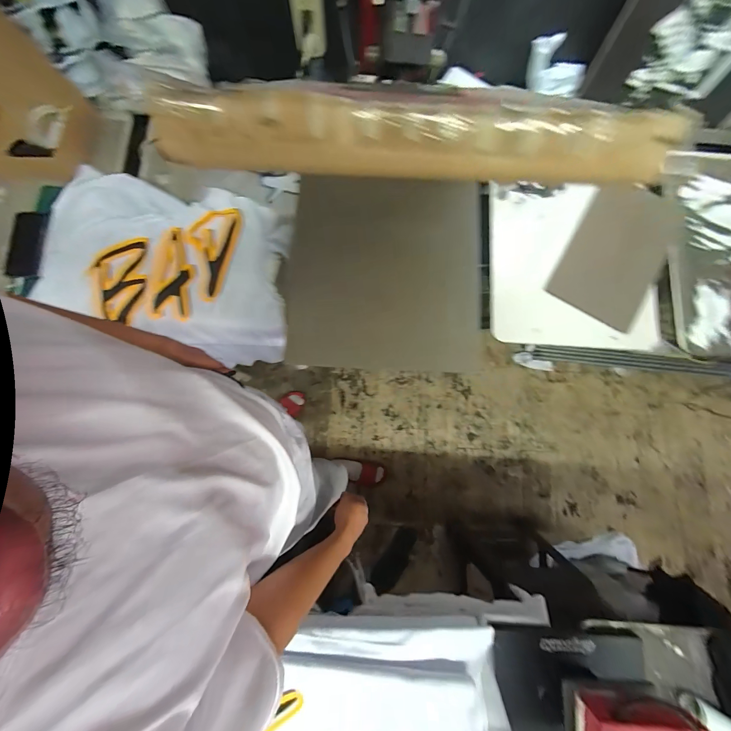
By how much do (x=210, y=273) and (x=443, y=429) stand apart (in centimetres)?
114.4

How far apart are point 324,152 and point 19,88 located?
1014 millimetres

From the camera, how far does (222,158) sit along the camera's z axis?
255 mm

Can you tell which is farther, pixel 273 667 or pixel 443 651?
pixel 443 651

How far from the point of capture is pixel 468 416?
1450 mm

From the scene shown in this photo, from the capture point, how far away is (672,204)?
0.793 m

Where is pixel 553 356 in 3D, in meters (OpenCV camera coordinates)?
(0.918, -0.045, 1.502)

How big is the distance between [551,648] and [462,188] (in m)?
0.901

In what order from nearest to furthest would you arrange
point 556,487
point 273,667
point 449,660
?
point 273,667
point 449,660
point 556,487

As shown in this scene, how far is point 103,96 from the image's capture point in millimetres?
765

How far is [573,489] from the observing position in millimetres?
1420

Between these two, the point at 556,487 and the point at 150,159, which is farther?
the point at 556,487

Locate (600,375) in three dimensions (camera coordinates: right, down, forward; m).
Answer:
(1.141, 0.047, 1.496)

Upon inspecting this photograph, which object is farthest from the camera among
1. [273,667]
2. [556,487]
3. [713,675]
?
[556,487]

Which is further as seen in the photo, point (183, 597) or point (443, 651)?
point (443, 651)

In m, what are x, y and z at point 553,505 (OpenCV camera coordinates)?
(0.842, 0.625, 1.377)

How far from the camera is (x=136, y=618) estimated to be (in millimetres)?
185

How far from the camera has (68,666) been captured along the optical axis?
0.152m

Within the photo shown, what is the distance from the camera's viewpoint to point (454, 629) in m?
0.563

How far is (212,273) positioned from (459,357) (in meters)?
0.681

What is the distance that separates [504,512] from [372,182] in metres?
1.447

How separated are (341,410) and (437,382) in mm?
477

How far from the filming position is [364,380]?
1.469 meters
